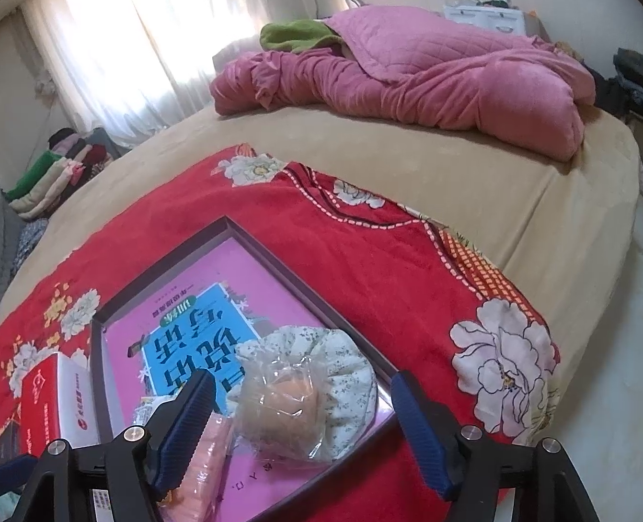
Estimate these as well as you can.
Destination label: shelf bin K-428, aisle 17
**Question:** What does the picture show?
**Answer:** A gripper is over a framed tray of small items on a red floral cloth, on a bed with a folded pink quilt at the back.

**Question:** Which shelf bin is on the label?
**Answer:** Bin K-428

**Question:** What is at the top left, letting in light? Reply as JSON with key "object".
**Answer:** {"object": "curtained window"}

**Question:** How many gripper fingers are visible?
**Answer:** Two fingers

**Question:** Estimate how far the wrapped ball located at (x=283, y=399) lies from the pink packet located at (x=202, y=485) in the physical scene. Tell me briefly.
**Answer:** Around 8.9cm.

